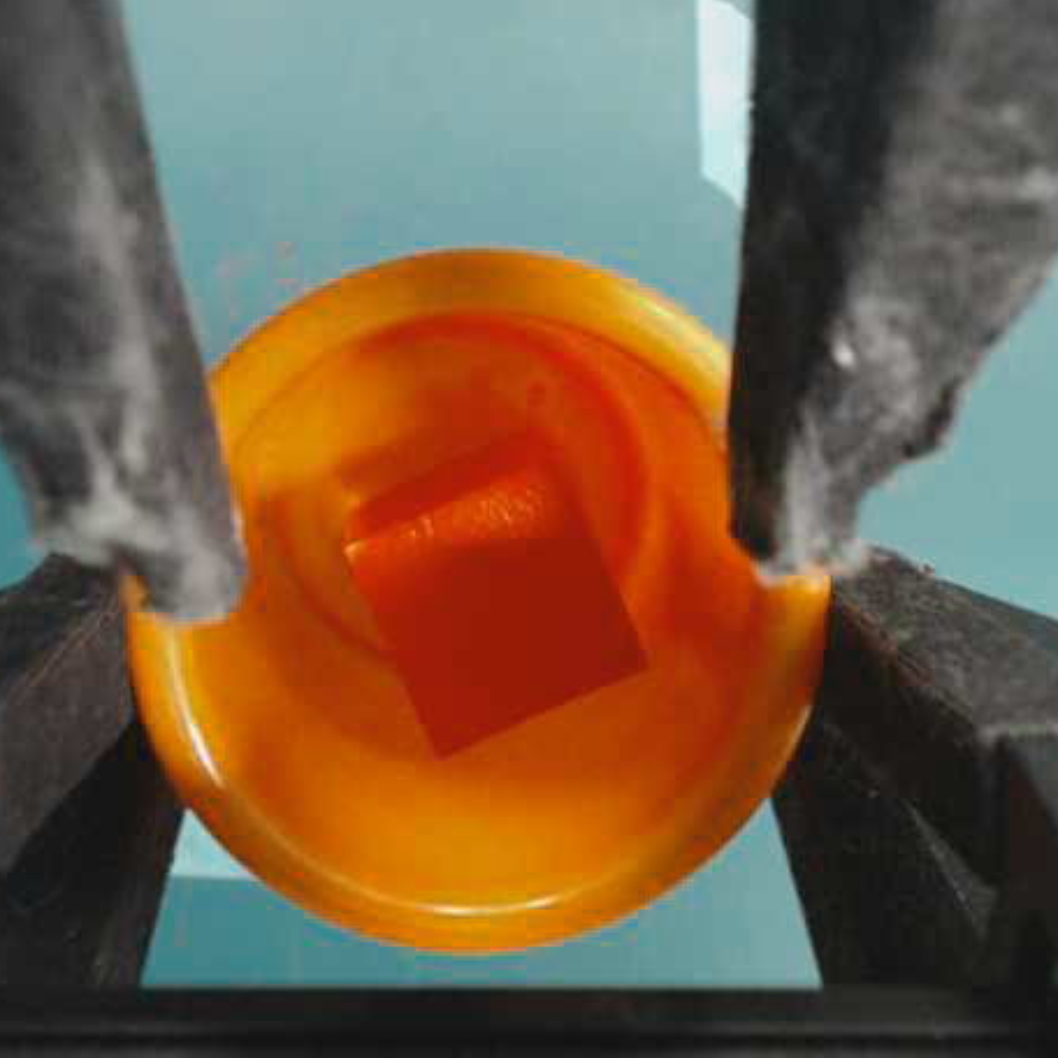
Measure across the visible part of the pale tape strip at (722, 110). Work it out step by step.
Physical size: about 3.5 cm
Edges: (722, 1), (722, 191)
Apparent size = 191 - 1 = 190 px
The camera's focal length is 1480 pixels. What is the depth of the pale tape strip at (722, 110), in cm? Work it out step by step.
Depth = focal length * physical size / apparent size = 1480 * 3.5 / 190 = 27.3 cm
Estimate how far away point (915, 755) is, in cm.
10.4
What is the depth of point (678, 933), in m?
0.263
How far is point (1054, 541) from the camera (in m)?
0.263
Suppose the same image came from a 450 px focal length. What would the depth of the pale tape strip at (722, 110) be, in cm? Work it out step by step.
Depth = focal length * physical size / apparent size = 450 * 3.5 / 190 = 8.3 cm
